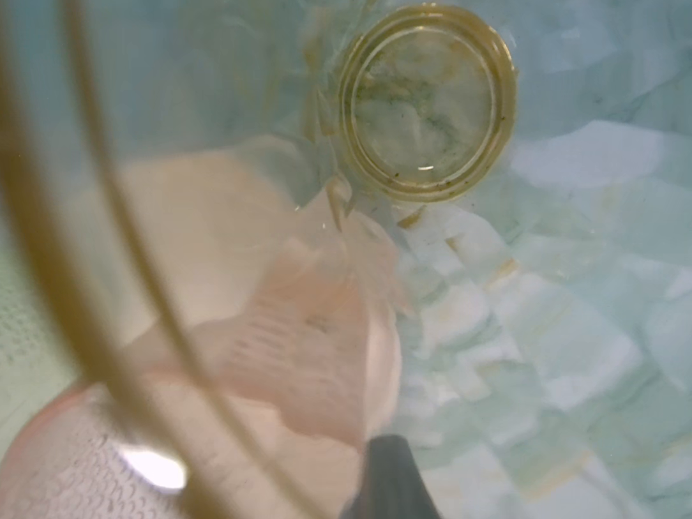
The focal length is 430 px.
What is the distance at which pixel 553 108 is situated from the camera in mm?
149

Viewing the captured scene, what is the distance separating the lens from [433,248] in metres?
0.16

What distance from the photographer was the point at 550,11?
0.14m

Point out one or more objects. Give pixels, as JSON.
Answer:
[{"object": "clear amber-rimmed round tumbler", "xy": [426, 104]}]

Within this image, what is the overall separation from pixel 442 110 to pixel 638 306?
0.11 metres

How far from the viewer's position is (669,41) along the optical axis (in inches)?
5.65

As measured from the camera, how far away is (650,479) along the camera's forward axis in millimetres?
190

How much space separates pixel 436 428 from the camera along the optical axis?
0.18 m

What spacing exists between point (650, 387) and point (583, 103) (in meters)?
0.11

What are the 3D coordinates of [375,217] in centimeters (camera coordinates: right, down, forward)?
(1.2, -1.5, 15.8)

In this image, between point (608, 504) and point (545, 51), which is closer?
point (545, 51)

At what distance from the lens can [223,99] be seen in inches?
5.82

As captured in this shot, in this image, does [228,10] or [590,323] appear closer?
[228,10]

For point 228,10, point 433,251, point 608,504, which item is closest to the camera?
point 228,10

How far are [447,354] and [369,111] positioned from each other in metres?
0.09

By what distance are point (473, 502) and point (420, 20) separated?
185 mm

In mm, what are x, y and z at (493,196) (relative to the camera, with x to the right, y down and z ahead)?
(55, -22, 158)

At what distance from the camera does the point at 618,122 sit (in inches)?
5.93
